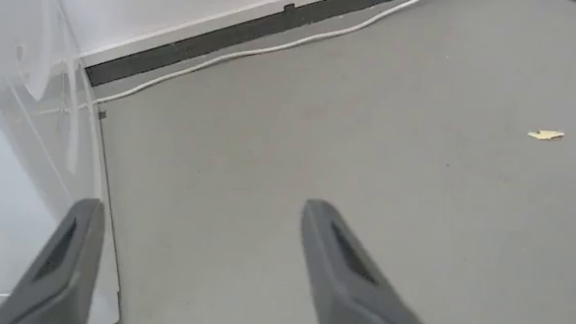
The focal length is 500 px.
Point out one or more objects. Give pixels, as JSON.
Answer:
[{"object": "white cable", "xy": [328, 36]}]

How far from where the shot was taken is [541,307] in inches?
22.81

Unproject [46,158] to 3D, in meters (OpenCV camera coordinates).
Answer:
(-0.220, -0.006, 0.429)

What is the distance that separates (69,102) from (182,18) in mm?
334

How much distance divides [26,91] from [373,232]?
1.458 ft

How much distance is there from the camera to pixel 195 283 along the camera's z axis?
62.0 cm

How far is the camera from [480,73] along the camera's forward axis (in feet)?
2.882

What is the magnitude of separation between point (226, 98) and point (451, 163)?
38.2 cm

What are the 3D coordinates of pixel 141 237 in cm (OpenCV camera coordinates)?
(-20.7, 10.3, 68.2)

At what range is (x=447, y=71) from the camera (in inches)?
35.01

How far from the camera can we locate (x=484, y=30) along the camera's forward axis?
965 mm

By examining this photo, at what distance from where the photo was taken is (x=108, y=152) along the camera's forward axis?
816mm

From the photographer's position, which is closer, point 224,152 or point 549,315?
point 549,315

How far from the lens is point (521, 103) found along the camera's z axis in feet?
2.703

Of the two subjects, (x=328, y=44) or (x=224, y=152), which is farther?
(x=328, y=44)

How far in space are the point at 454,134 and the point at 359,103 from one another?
15.2cm

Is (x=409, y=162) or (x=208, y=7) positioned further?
(x=208, y=7)

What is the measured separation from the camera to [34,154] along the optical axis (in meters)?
0.400
